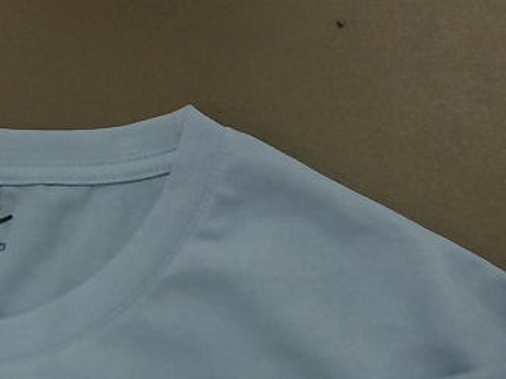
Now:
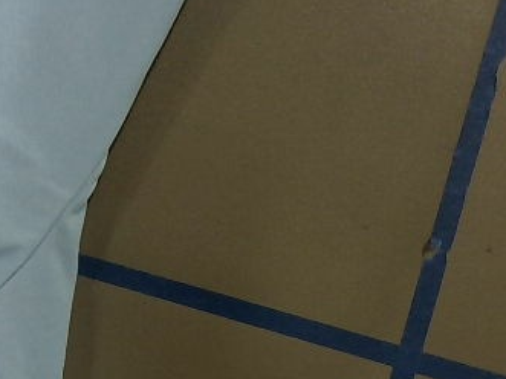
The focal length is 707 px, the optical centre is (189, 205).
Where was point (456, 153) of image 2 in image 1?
out of view
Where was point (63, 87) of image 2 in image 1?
out of view
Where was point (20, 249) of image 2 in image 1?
out of view
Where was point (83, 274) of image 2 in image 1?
out of view
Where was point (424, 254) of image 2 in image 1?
out of view
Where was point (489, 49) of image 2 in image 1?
out of view
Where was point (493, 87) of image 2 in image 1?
out of view
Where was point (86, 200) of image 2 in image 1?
out of view
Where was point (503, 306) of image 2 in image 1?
out of view
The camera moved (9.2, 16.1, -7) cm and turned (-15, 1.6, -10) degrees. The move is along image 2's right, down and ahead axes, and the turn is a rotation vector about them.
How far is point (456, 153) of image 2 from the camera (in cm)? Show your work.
Same point in image 1: out of view, so can't triangulate
Depth by eye: about 31.6 cm
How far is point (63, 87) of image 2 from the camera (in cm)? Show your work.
Same point in image 1: out of view, so can't triangulate
Depth by eye: about 32.7 cm
